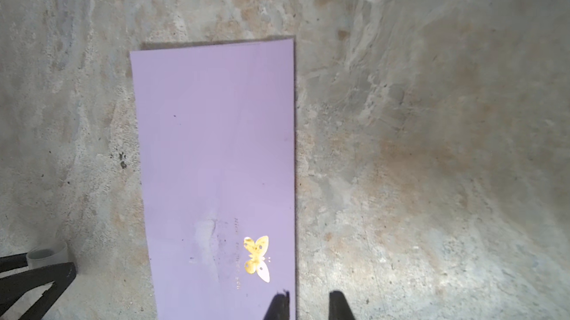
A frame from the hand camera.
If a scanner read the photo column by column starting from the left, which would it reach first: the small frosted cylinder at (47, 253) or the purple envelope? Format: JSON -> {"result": "the small frosted cylinder"}
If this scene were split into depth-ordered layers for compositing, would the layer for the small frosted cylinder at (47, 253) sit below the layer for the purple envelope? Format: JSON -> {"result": "yes"}
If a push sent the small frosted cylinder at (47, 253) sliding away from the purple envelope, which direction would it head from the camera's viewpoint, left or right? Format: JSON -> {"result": "left"}
